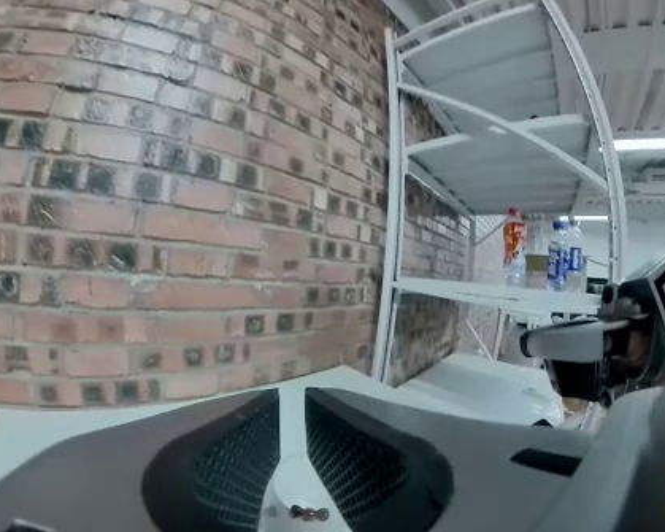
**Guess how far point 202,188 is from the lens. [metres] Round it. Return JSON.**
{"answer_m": 0.39}

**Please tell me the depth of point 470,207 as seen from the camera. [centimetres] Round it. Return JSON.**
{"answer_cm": 127}

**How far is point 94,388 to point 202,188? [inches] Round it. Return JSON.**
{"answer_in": 16}

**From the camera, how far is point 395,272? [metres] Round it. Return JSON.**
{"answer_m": 0.74}

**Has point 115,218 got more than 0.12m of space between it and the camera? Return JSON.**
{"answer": true}

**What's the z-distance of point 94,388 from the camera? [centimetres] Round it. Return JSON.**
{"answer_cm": 26}

